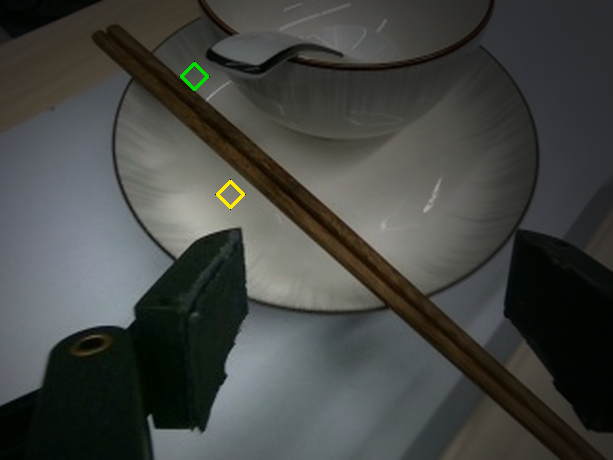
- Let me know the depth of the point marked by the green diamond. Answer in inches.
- 8.3 inches
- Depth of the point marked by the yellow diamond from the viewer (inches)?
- 7.4 inches
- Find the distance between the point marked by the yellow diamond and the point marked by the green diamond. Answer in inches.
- 2.6 inches
